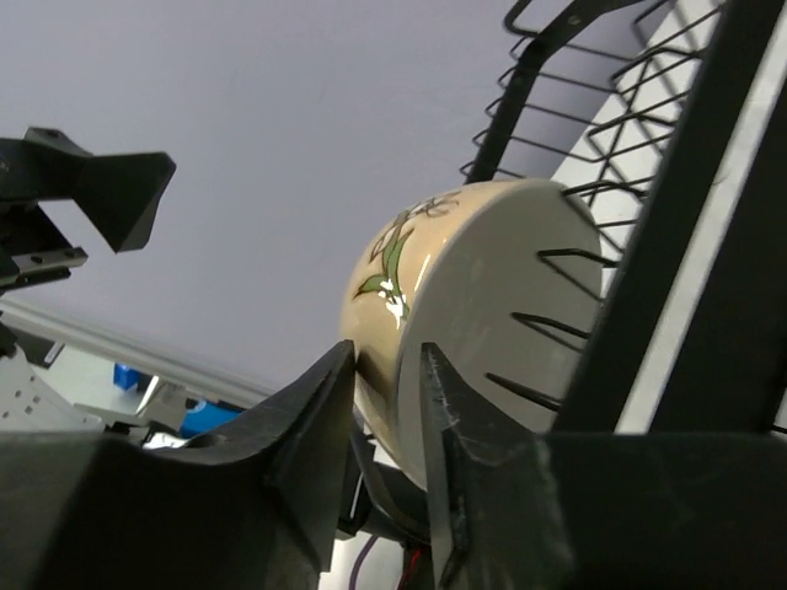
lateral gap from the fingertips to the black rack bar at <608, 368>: right: 6.3 centimeters
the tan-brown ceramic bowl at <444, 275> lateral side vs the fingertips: right
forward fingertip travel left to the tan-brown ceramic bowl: 2.0 centimeters
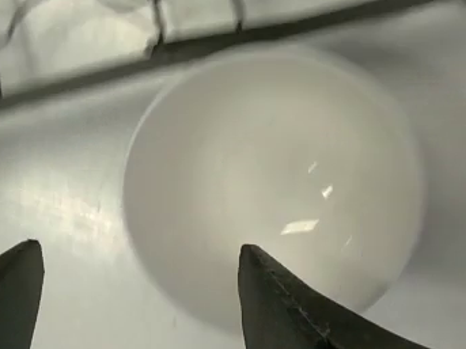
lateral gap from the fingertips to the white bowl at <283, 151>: right: 6.8 centimeters
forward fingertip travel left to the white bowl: 10.5 centimeters
